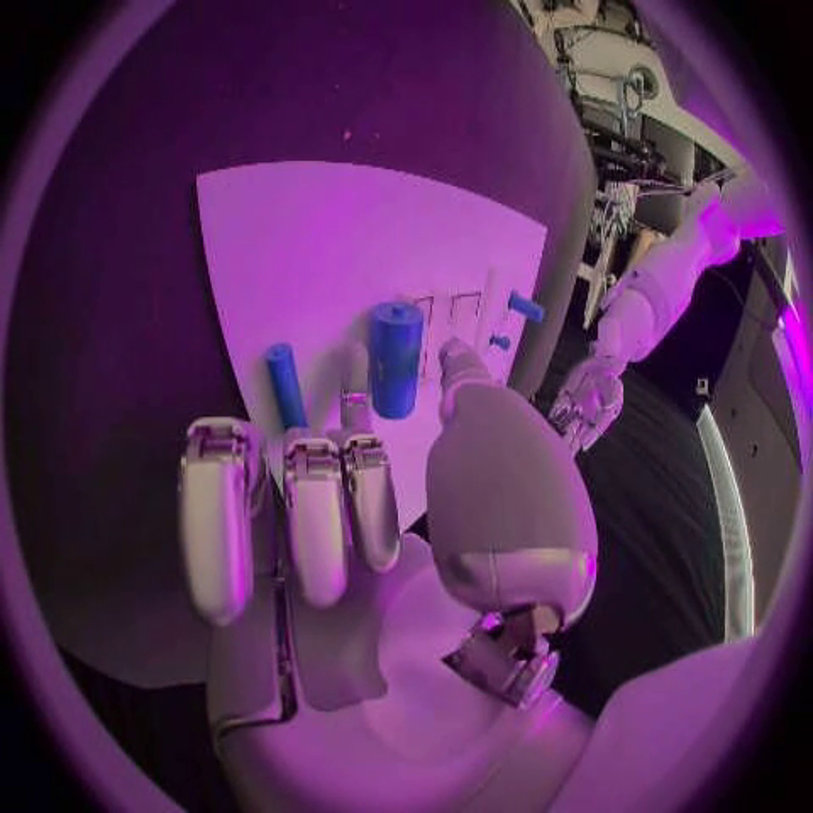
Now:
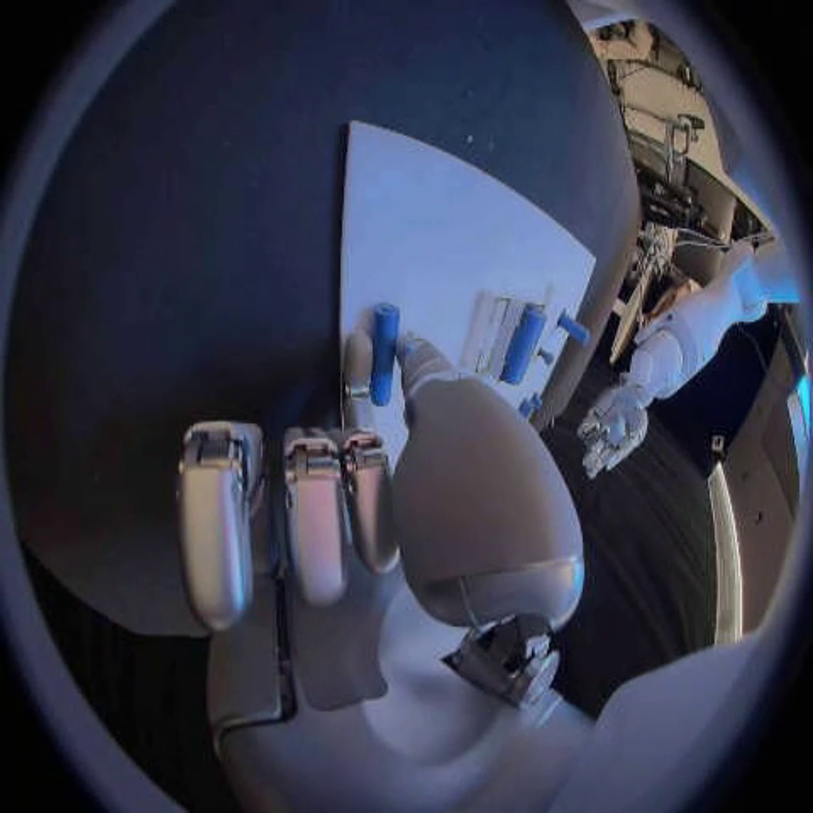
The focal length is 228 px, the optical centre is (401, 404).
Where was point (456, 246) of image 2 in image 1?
[351, 261]
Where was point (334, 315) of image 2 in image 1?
[228, 375]
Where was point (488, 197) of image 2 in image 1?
[384, 195]
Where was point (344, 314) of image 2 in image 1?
[237, 371]
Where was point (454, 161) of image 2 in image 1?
[330, 170]
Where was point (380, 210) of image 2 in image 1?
[248, 257]
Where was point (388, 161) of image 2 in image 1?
[247, 203]
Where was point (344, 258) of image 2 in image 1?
[221, 318]
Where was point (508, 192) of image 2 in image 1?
[413, 181]
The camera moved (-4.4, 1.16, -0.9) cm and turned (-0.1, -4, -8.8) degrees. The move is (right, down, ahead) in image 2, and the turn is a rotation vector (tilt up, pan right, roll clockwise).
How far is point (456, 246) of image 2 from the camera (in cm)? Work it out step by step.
In image 1: (351, 261)
Lens distortion: too large to triangulate
Depth by eye ~ 12.9 cm
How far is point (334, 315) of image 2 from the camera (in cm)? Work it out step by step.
In image 1: (228, 375)
Lens distortion: too large to triangulate
Depth by eye ~ 11.1 cm
